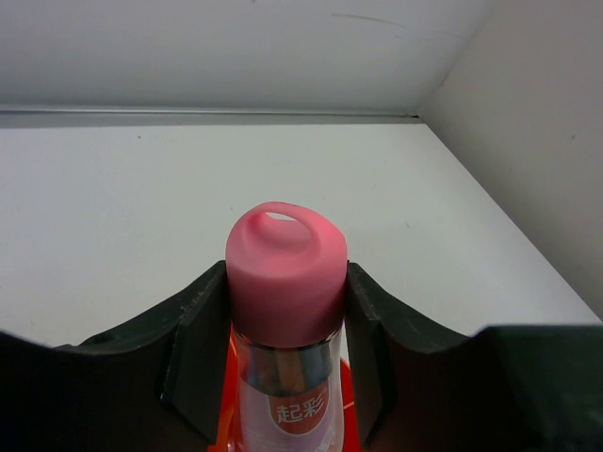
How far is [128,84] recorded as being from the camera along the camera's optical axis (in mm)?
464

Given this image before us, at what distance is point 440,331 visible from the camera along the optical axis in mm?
79

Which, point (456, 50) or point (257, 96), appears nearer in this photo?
point (257, 96)

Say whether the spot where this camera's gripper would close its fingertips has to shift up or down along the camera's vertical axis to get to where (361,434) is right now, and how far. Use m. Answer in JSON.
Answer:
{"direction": "down", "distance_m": 0.042}

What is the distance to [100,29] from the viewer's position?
402mm

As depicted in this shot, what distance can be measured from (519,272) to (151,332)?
626 millimetres

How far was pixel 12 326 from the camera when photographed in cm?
26.1

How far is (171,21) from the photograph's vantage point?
432mm

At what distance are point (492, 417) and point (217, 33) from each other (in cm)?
52.6

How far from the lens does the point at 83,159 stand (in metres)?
0.372

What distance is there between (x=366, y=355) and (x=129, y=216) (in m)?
0.320

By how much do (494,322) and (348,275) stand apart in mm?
434

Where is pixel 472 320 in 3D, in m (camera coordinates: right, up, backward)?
(0.212, -0.120, -0.466)

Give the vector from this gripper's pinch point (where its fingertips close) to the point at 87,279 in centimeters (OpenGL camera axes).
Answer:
(-17.3, -2.5, -15.2)

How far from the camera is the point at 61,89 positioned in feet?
1.409

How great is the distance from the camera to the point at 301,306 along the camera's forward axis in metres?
0.119

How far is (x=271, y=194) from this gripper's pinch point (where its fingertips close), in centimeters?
31.3

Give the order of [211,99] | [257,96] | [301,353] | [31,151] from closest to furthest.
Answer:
[301,353] < [31,151] < [211,99] < [257,96]

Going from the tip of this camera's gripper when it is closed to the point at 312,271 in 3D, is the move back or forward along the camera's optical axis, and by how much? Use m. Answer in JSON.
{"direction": "back", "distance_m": 0.030}

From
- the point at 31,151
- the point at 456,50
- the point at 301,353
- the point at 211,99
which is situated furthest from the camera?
the point at 456,50

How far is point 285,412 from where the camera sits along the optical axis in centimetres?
13.8

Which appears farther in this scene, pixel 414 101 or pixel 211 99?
pixel 414 101

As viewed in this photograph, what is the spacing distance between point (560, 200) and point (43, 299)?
2.618 feet

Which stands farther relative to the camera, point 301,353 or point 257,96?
point 257,96

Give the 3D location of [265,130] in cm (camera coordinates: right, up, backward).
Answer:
(-5.7, 13.8, -52.8)

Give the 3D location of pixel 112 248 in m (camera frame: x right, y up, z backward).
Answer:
(-0.172, -0.019, -0.327)

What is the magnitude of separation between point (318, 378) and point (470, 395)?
0.325 feet
